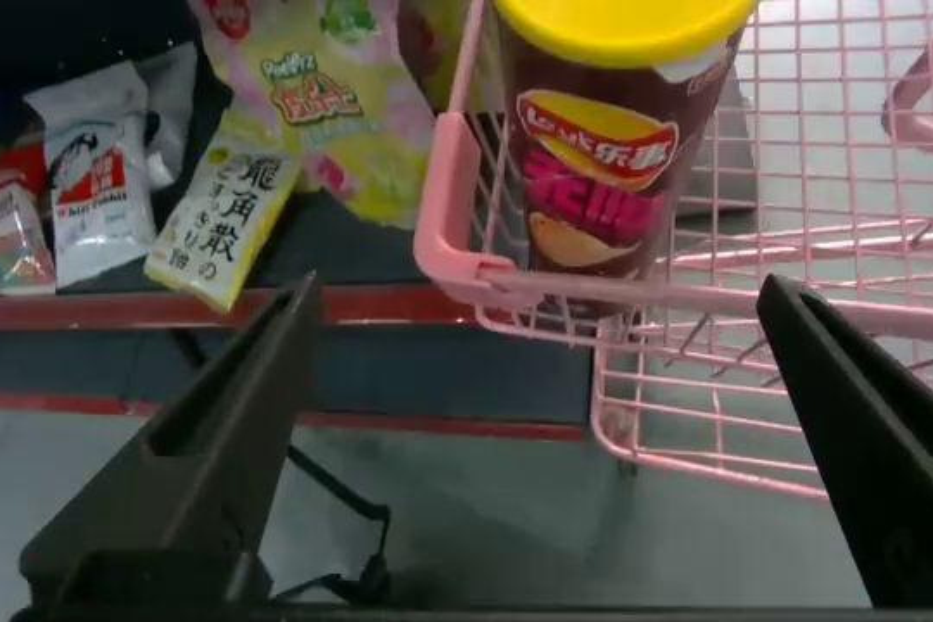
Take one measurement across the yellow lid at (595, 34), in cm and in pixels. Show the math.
Real size ≈ 4.7 cm
Edges: (520, 34), (729, 34)
Apparent size = 729 - 520 = 209 px
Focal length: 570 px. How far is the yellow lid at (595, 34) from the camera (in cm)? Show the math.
Depth = focal length · real size / apparent size = 570 · 4.7 / 209 = 12.8 cm
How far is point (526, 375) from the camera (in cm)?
83.1
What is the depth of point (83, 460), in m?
1.128
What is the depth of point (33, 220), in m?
0.609
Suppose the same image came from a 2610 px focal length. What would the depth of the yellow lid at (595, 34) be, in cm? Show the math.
Depth = focal length · real size / apparent size = 2610 · 4.7 / 209 = 58.7 cm
